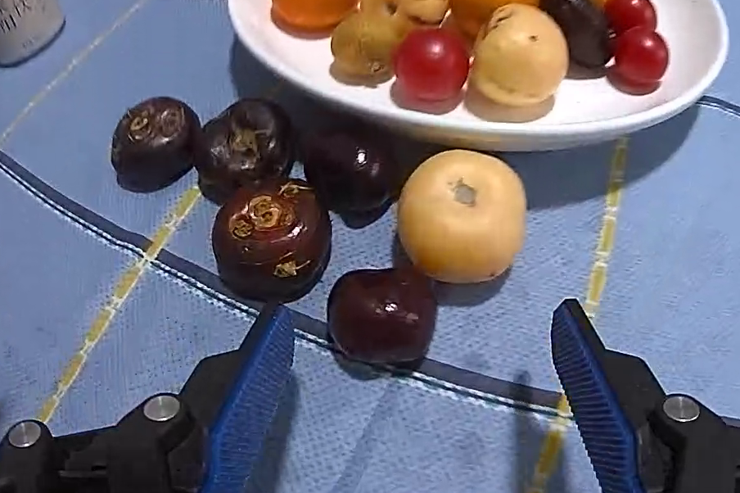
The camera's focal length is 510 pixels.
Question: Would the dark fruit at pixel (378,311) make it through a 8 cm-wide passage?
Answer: yes

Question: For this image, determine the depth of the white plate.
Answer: approximately 21.1 cm

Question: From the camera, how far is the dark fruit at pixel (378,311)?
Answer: approximately 13.6 cm

